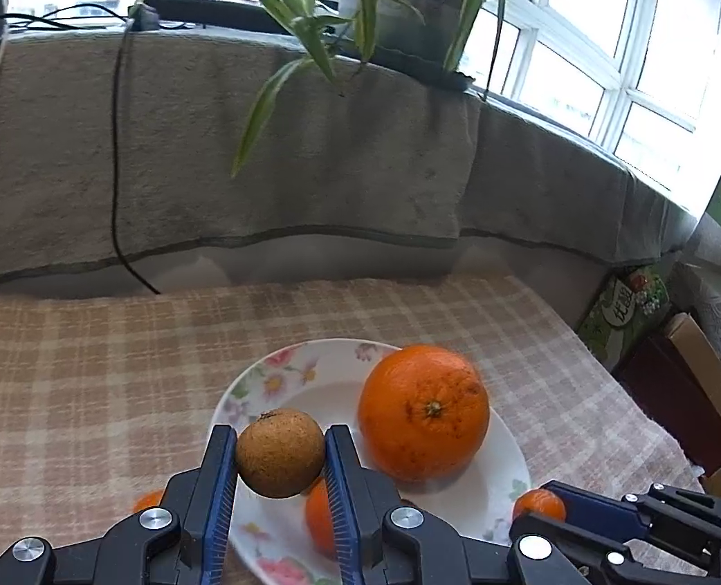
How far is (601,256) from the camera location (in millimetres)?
636

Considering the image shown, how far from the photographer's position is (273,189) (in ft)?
1.080

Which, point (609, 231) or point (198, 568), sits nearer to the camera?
point (198, 568)

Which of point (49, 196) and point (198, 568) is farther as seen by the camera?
point (49, 196)

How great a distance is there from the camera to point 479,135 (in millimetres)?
388

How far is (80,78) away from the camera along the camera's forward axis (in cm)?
20.4

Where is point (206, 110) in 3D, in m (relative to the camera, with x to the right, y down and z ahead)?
(-0.101, -0.130, 0.264)

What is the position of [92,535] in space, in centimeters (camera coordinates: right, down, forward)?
(-11.9, 11.2, 14.3)

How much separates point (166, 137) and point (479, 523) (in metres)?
0.312

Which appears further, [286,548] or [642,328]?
[642,328]

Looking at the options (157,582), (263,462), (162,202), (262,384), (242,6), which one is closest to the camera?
(157,582)

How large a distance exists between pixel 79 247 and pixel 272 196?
15.8 cm

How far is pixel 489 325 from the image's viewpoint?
16.04 inches

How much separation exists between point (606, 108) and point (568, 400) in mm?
1894

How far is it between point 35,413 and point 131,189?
16.9cm

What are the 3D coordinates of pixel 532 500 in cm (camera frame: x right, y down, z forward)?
(7.8, 8.5, 15.6)

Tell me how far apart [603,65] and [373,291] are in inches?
71.33

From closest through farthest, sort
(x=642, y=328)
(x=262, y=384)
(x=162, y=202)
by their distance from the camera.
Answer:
(x=262, y=384), (x=162, y=202), (x=642, y=328)

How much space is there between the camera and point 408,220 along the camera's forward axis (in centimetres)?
37.2

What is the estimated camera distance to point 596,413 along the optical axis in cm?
34.2

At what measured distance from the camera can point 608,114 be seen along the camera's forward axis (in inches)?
64.66

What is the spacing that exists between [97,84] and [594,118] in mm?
2076

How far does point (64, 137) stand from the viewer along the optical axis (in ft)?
0.722
